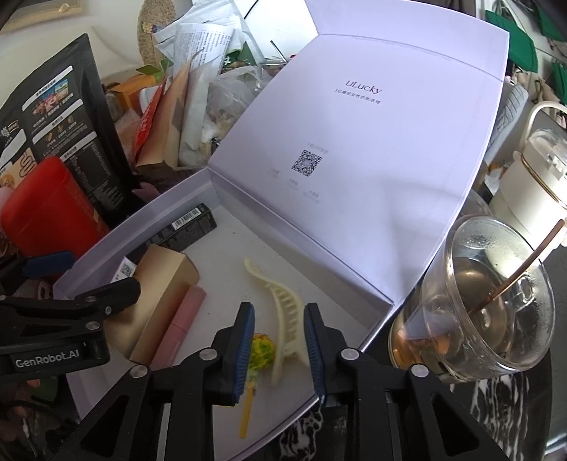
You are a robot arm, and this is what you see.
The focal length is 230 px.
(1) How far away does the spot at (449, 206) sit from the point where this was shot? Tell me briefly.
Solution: The estimated depth of the spot at (449, 206) from the camera is 11.7 cm.
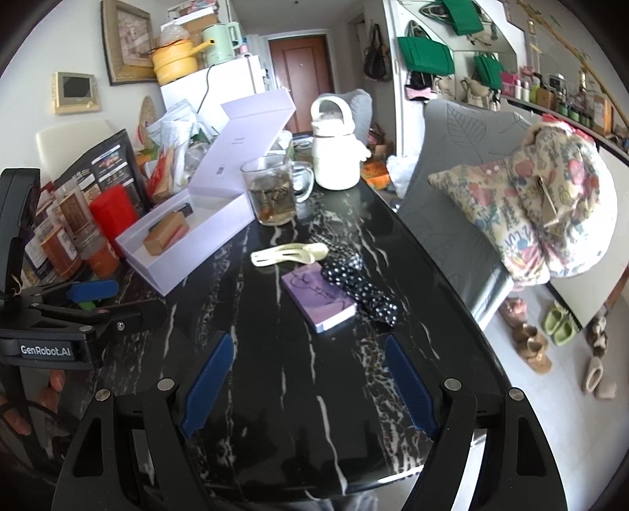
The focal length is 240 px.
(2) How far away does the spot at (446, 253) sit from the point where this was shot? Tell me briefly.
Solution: The estimated depth of the spot at (446, 253) from the camera is 44.4 cm.
